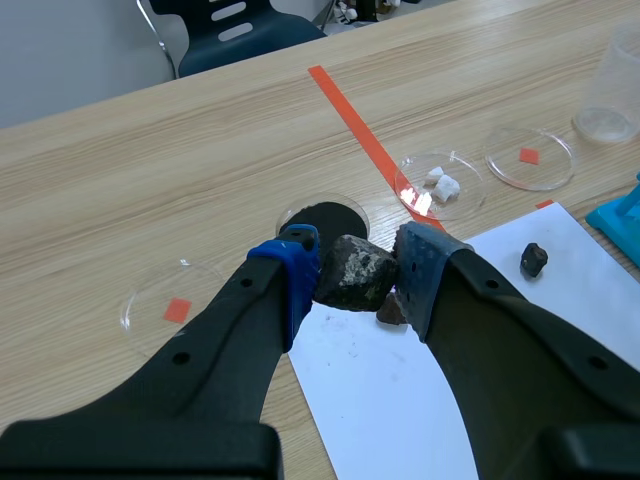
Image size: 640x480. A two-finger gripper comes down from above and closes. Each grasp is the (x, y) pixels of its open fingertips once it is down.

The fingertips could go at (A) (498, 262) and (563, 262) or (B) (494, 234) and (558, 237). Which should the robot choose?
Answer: A

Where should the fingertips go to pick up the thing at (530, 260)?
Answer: [[508, 262], [553, 265]]

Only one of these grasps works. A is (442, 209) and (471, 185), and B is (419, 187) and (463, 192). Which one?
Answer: B

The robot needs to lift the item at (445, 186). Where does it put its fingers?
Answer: [[424, 199], [456, 176]]

